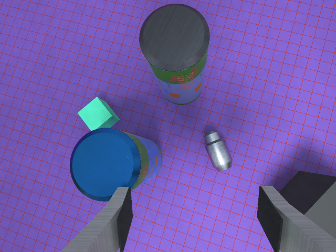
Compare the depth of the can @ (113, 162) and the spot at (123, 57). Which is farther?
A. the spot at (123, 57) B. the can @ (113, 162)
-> A.
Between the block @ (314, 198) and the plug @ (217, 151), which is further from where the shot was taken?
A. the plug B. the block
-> A.
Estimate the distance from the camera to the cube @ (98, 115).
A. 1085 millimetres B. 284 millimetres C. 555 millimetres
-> B.
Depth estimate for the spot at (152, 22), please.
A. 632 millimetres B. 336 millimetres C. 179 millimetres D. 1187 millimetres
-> C.
